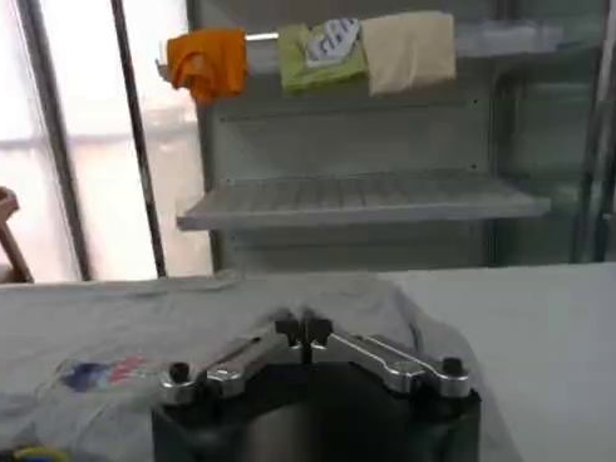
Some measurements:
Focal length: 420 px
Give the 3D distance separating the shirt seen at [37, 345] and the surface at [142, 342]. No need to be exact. 100 millimeters
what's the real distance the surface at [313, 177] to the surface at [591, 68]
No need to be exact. 762 millimeters
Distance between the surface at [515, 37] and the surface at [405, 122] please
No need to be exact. 425 millimeters
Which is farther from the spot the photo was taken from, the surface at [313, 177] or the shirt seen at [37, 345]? The surface at [313, 177]
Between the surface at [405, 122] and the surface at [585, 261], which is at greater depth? The surface at [405, 122]
